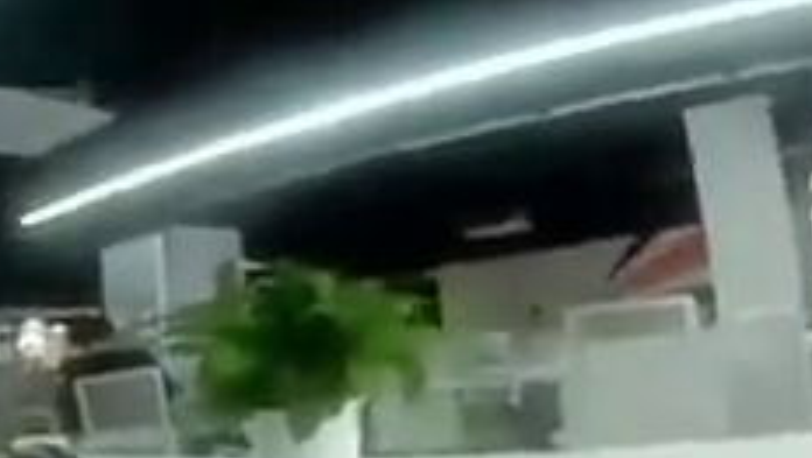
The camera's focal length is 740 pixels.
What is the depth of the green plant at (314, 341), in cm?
93.6
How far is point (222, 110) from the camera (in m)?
4.293
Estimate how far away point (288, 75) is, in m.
3.988
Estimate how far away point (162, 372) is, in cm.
364.9
